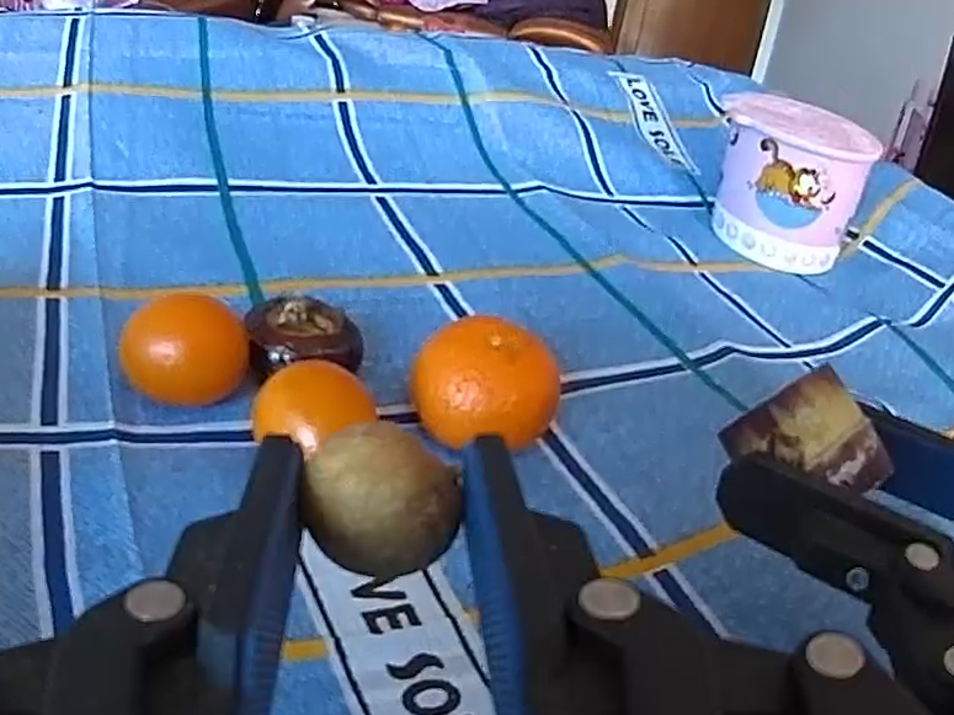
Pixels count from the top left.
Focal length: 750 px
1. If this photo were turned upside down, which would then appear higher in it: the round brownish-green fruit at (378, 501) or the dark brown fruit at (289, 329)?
the round brownish-green fruit
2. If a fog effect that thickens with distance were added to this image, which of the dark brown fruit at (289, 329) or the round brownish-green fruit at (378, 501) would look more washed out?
the dark brown fruit
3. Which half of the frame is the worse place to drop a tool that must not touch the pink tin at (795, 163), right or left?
right
